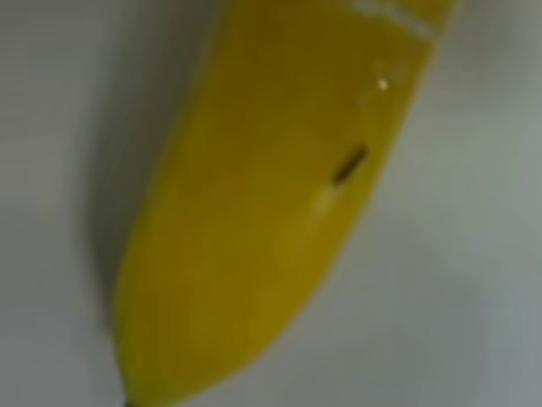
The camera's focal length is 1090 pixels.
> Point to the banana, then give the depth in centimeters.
(318, 132), 16cm
